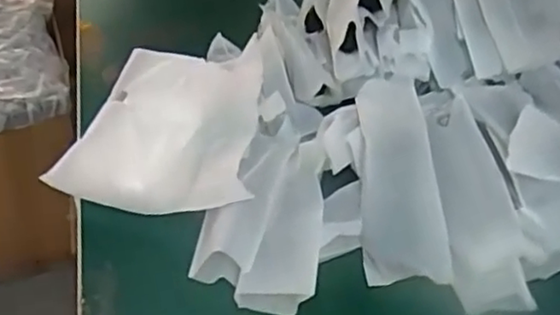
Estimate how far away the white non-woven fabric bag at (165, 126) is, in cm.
58.7
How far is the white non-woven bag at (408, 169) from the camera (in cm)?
50.9
